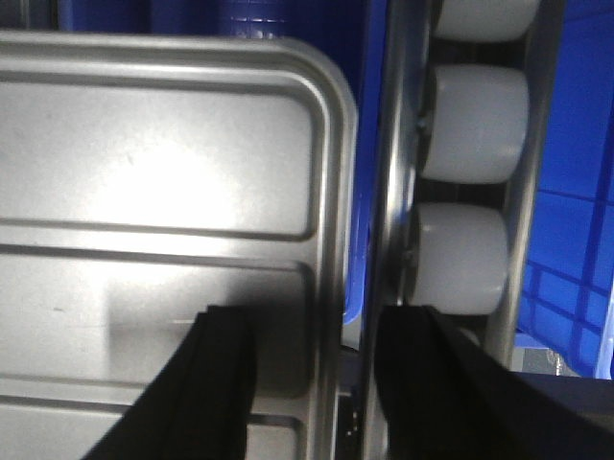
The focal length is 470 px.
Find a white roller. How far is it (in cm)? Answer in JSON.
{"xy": [481, 119], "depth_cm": 12.1}
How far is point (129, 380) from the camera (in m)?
0.131
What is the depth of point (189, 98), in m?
0.110
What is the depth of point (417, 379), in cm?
8.7
